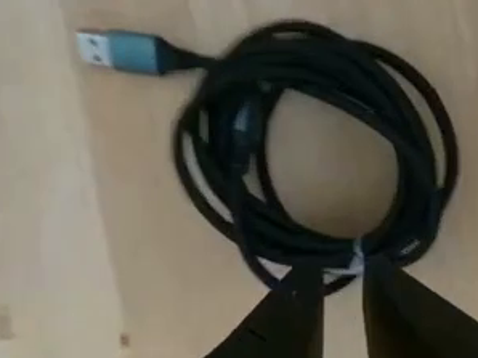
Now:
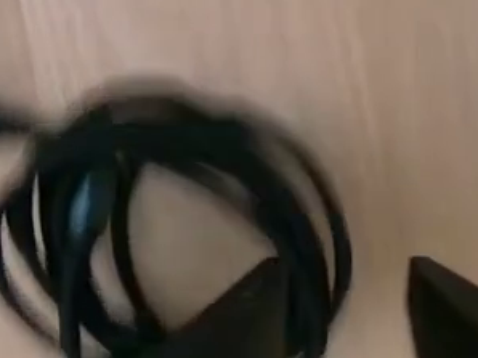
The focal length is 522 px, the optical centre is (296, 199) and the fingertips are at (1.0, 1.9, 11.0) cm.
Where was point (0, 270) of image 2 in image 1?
[184, 174]
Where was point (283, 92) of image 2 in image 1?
[399, 33]
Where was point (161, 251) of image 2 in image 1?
[295, 157]
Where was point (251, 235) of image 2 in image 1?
[372, 141]
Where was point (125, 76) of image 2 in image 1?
[271, 23]
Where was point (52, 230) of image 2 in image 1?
[219, 144]
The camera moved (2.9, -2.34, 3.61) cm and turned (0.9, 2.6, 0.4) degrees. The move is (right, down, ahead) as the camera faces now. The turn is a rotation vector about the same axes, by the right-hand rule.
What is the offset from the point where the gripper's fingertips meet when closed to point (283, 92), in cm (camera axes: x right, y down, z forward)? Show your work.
Match in image 1: (399, 33)
Lens distortion: small
With the camera's turn undone = (399, 33) rotated by (-0.9, -2.6, -0.4) degrees = (373, 43)
Parallax in x = 373 - 283 = 90 px
Pixels from centre = 373 - 296 = 77 px
Depth = (focal length * move right - pixels from centre * move ahead) / parallax = (522 * 2.9 - 77 * 3.61) / 90 = (1513.8 - 277.97) / 90 = 1235.83 / 90 = 13.7 cm
Right of the camera = (x - centre x) * depth / focal length = (283 - 296) * 13.7 / 522 = -0.3 cm
Down from the camera = (y - centre y) * depth / focal length = (92 - 199) * 13.7 / 522 = -2.8 cm
From the fingertips = (right, down, depth) - fingertips = (-0.3, -2.8, 13.7) - (1.0, 1.9, 11.0) = (-1.3, -4.7, 2.7) cm
Between the fingers? no
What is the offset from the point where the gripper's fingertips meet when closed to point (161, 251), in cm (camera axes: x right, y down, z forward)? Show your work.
Match in image 1: (295, 157)
Lens distortion: small
With the camera's turn undone = (295, 157) rotated by (-0.9, -2.6, -0.4) degrees = (271, 165)
Parallax in x = 271 - 161 = 110 px
Pixels from centre = 271 - 296 = -25 px
Depth = (focal length * move right - pixels from centre * move ahead) / parallax = (522 * 2.9 - (-25) * 3.61) / 110 = (1513.8 - (-90.25)) / 110 = 1604.05 / 110 = 14.6 cm
Right of the camera = (x - centre x) * depth / focal length = (161 - 296) * 14.6 / 522 = -3.8 cm
Down from the camera = (y - centre y) * depth / focal length = (251 - 199) * 14.6 / 522 = 1.5 cm
From the fingertips = (right, down, depth) - fingertips = (-3.8, 1.5, 14.6) - (1.0, 1.9, 11.0) = (-4.8, -0.4, 3.6) cm
Between the fingers? no
